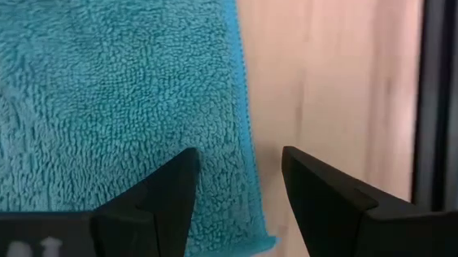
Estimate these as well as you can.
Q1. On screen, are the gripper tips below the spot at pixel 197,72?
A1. Yes

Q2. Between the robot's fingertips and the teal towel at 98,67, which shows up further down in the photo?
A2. The robot's fingertips

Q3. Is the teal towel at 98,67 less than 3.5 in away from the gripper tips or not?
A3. Yes

